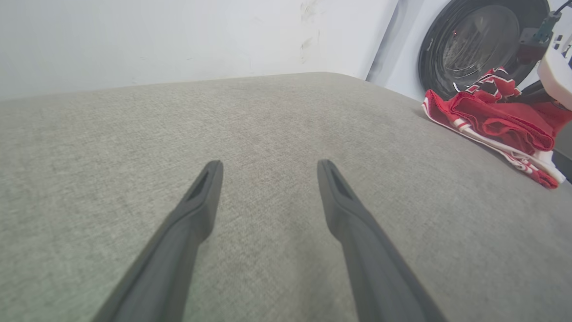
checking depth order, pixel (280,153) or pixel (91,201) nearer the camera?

pixel (91,201)

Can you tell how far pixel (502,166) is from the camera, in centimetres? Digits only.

27.9

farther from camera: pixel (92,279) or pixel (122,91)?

pixel (122,91)

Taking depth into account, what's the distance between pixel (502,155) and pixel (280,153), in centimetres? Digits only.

31.0

